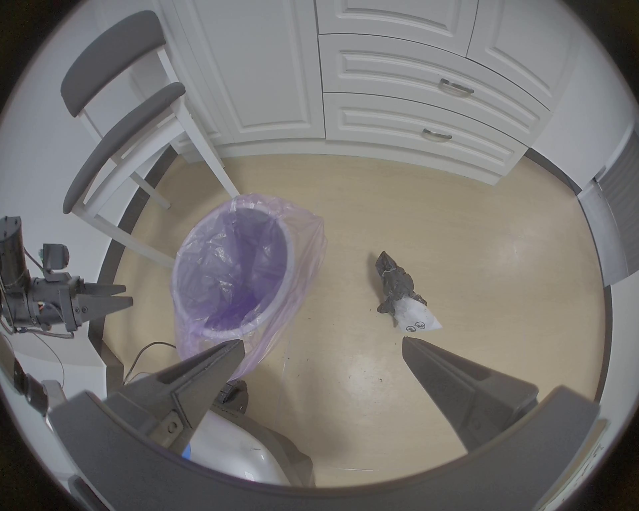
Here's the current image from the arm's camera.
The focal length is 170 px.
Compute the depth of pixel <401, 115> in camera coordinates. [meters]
0.430 m.
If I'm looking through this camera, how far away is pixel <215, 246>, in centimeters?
30.5 cm.
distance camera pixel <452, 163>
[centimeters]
54.1 cm.
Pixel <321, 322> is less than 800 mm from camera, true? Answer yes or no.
Yes.
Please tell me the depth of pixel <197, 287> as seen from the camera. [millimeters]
261 mm.
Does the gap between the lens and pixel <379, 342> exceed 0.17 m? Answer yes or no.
Yes.
